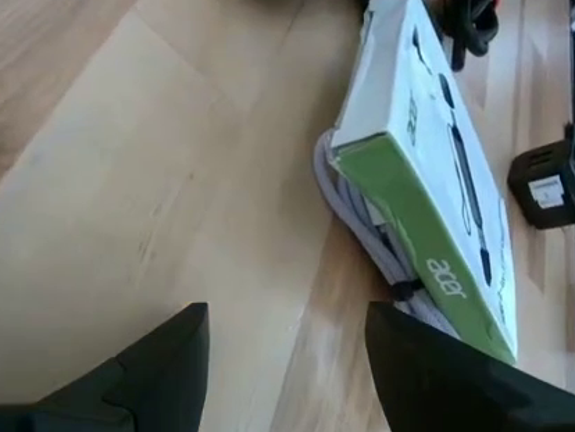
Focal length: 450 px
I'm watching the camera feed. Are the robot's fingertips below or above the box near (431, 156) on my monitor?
The robot's fingertips appear below the box near (431, 156) in the picture.
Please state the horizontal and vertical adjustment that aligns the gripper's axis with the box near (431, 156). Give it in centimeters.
It's 4.0 cm to the right and 3.6 cm up in the gripper's frame.
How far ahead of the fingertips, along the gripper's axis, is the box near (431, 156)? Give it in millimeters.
The box near (431, 156): 29 mm.
